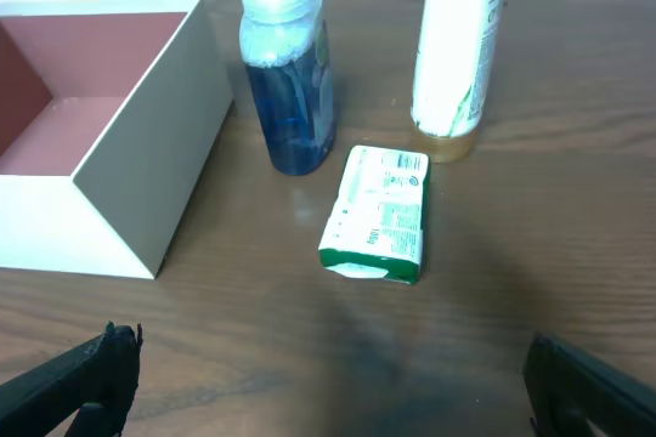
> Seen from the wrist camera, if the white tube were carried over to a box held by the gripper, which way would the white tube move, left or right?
left
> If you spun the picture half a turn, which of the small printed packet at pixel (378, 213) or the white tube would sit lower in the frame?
the white tube
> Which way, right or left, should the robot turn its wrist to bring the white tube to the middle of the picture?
right
